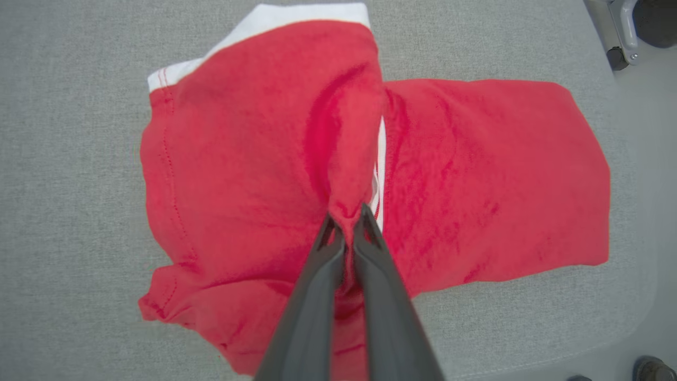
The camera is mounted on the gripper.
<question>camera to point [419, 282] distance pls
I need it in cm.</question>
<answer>20</answer>
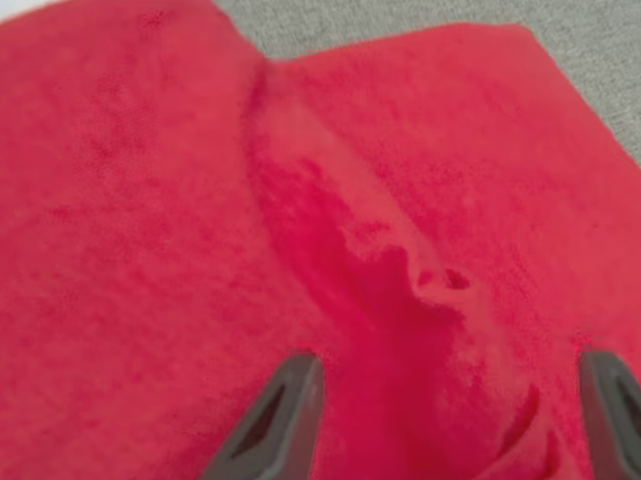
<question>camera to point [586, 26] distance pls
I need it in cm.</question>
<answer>22</answer>
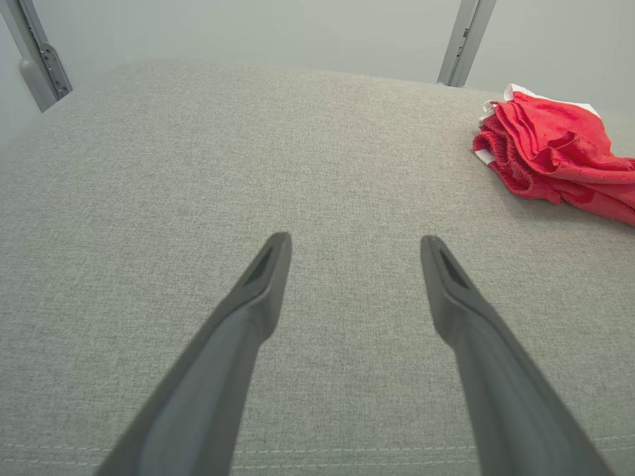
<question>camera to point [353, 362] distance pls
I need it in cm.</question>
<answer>20</answer>
